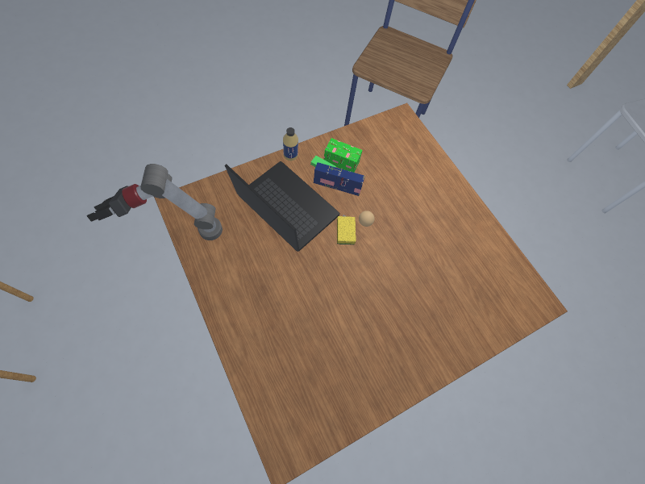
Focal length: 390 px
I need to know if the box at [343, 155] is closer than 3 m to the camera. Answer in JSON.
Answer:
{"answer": true}
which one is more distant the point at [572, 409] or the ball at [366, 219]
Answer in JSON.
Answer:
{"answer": "point at [572, 409]"}
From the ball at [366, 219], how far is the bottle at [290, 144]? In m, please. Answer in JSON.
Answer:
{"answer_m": 0.39}
